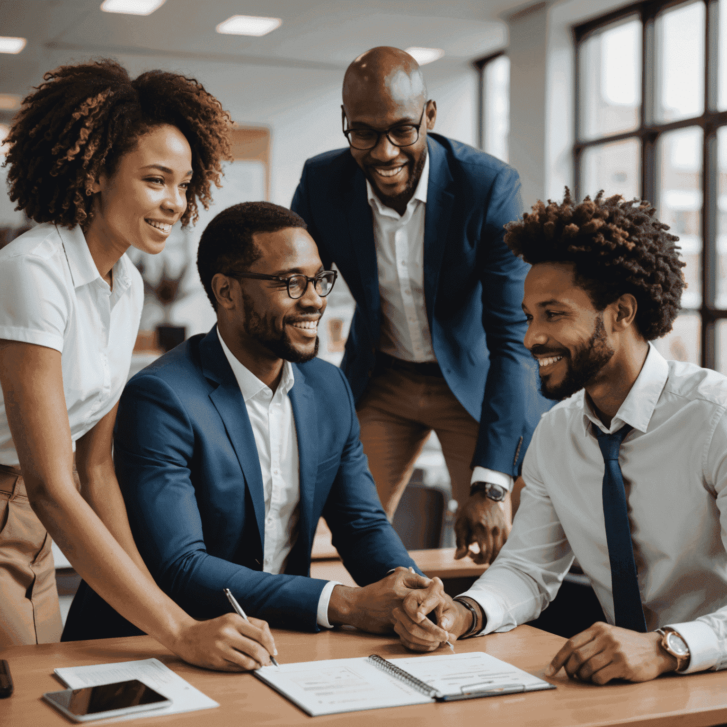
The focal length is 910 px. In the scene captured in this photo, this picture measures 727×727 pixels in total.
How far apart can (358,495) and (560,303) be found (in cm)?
67

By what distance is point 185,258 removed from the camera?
24.8ft

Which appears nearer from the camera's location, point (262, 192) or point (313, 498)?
point (313, 498)

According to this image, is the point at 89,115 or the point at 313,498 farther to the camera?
the point at 313,498

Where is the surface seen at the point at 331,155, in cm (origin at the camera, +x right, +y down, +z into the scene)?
(-10, -61, 268)

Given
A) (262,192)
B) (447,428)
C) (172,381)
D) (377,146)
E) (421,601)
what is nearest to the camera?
(421,601)

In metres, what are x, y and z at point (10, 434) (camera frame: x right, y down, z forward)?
(-0.67, 0.13, 1.72)

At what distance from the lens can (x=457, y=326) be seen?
269 cm

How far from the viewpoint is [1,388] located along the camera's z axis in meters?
1.64

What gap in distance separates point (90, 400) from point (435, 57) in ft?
21.0

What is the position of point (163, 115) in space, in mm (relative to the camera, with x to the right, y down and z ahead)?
(-412, -510, 1874)

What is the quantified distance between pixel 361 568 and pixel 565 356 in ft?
2.18

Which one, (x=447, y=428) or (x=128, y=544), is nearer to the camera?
(x=128, y=544)

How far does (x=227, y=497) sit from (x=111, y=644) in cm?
43

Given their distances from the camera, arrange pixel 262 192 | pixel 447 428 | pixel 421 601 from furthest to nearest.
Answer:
pixel 262 192
pixel 447 428
pixel 421 601

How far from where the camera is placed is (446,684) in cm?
135

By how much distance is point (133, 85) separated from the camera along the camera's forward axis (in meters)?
1.89

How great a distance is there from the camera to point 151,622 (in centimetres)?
146

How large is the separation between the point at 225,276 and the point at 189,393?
341mm

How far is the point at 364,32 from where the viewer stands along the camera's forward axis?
6844mm

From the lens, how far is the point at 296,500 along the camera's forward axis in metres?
2.08

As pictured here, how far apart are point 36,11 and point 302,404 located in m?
5.10

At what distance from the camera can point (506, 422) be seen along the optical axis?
97.4 inches
